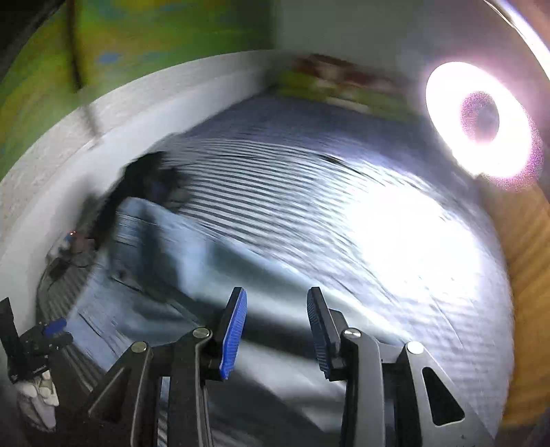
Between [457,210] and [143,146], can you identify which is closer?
[457,210]

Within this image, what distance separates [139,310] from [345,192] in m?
0.617

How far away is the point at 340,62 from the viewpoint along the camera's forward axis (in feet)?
3.270

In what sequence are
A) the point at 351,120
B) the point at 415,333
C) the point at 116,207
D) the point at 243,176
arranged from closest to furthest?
1. the point at 415,333
2. the point at 116,207
3. the point at 243,176
4. the point at 351,120

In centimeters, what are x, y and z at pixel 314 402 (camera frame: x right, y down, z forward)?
(5.9, 25.0, 24.1)

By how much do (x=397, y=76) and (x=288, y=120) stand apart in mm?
1049

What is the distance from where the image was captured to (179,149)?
32.19 inches

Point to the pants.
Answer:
(164, 260)

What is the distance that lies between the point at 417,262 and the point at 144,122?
108.4 cm

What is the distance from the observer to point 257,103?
46.61 inches

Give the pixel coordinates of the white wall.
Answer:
[68, 144]

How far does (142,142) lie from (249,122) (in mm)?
530

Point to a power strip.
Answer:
(68, 247)

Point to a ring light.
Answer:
(481, 117)

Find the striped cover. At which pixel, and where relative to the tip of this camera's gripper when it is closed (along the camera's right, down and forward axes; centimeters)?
(326, 213), offset (13.2, -8.9, 40.7)

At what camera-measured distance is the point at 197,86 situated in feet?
2.796

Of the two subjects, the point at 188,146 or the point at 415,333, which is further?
the point at 188,146

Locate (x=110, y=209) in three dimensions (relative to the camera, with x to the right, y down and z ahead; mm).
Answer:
(-447, -69, 454)

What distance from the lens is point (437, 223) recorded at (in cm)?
50.6

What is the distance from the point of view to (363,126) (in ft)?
3.115

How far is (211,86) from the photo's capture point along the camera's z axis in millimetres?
943

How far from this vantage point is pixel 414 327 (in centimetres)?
33.6
